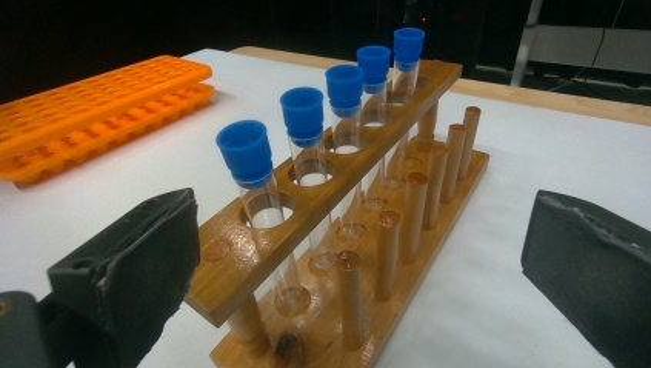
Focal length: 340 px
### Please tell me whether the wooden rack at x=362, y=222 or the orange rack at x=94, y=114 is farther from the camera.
orange rack

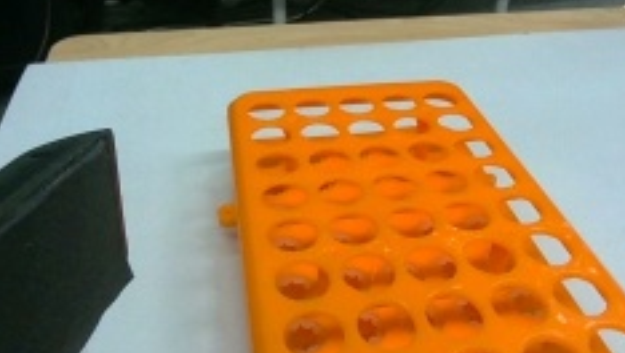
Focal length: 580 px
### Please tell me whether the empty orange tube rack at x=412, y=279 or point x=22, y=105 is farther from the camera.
point x=22, y=105

